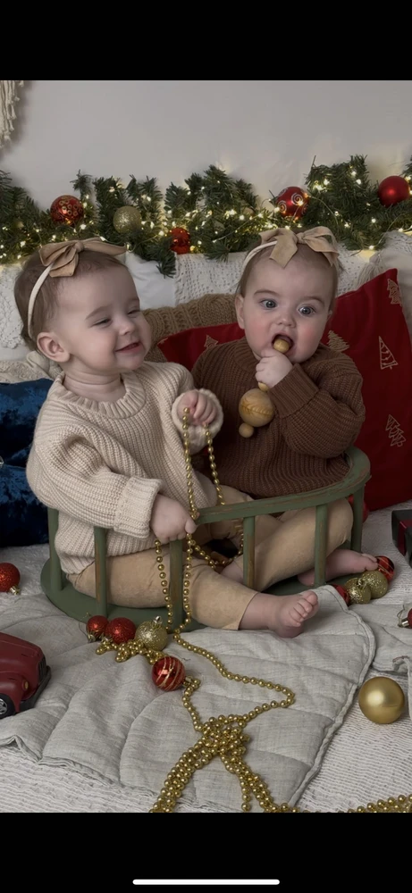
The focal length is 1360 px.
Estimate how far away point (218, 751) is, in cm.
146.7
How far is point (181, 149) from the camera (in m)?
2.317
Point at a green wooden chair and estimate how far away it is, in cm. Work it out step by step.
Position in the image: (210, 516)
Edge pixels: (52, 599), (363, 500)
Span in the image = √((363 - 52)² + (599 - 500)²) = 326 px
True span ≈ 41.6 cm
Distance = focal length · true span / span in the image = 1360 · 41.6 / 326 = 173.5 cm
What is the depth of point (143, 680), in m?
1.578
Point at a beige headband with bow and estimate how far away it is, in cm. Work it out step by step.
Position in the image: (65, 262)
Edge pixels: (27, 309), (99, 238)
Span in the image = √((99 - 27)² + (309 - 238)²) = 101 px
True span ≈ 12.4 cm
Distance = focal length · true span / span in the image = 1360 · 12.4 / 101 = 167.0 cm
